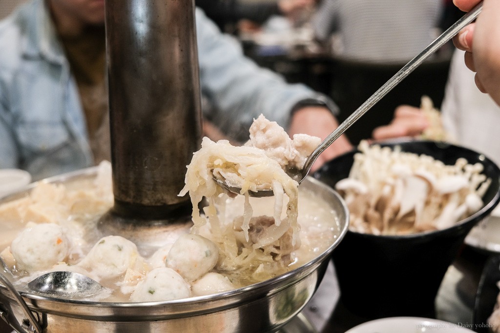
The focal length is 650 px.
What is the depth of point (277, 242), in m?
0.531
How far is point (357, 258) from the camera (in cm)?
65.0
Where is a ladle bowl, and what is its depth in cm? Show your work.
Pixel: (64, 285)
Edge pixels: (27, 284), (103, 287)
Size in the image = sqrt((103 - 27)**2 + (287 - 284)**2) = 76 px
True size ~ 6.0 cm
Distance from the camera = focal length * true size / size in the image = 650 * 6.0 / 76 = 51.3 cm
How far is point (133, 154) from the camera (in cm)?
58.8
